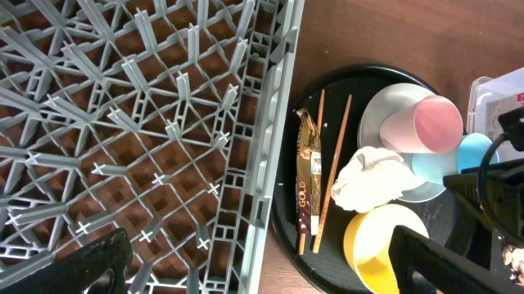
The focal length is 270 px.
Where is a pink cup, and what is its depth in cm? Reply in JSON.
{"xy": [421, 130], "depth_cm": 33.4}
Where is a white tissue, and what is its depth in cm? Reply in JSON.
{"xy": [373, 180], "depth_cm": 35.2}
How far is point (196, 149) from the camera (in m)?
0.344
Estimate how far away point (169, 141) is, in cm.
33.0
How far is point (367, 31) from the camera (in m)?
0.444
